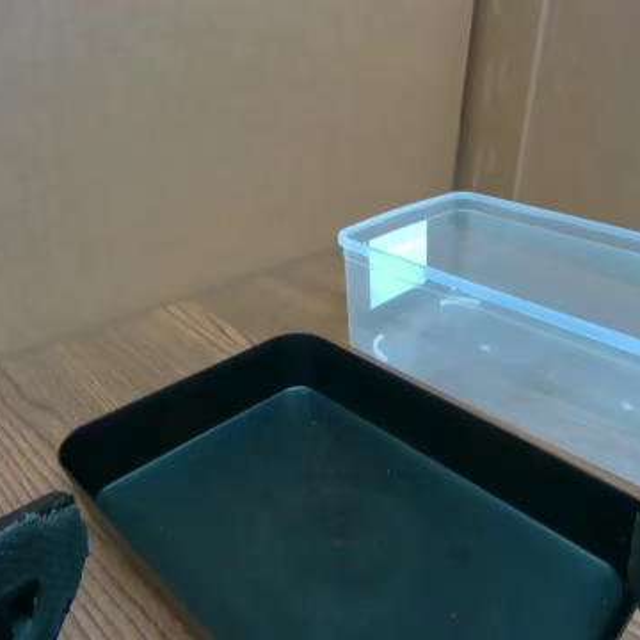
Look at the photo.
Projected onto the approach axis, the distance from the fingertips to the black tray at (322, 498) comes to 18.6 centimeters.
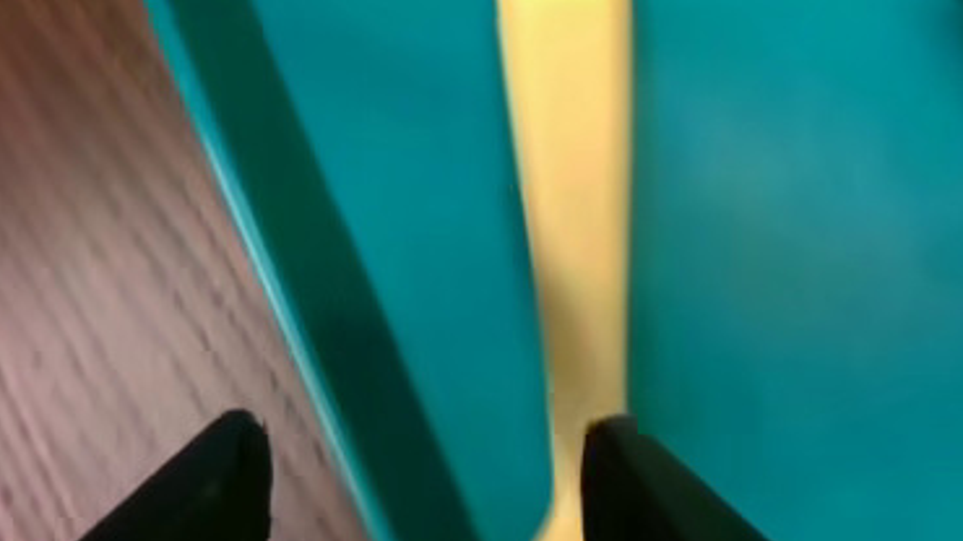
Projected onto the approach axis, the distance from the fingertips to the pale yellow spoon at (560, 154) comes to 5.7 centimeters.
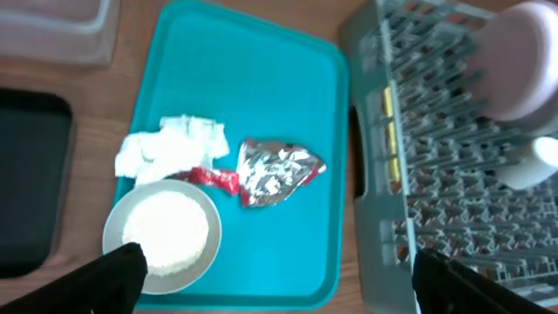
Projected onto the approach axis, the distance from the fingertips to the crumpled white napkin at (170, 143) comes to 23.3 centimeters.
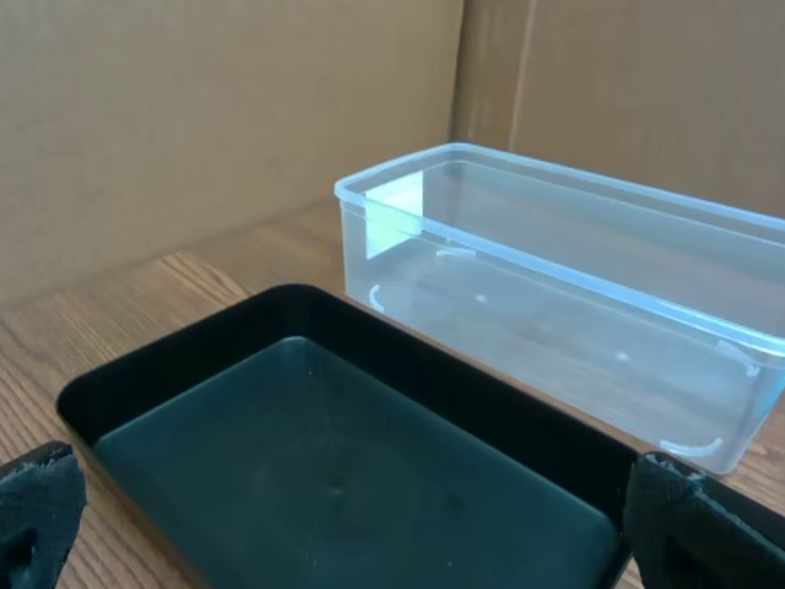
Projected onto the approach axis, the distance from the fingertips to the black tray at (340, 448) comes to 18.6 centimeters.
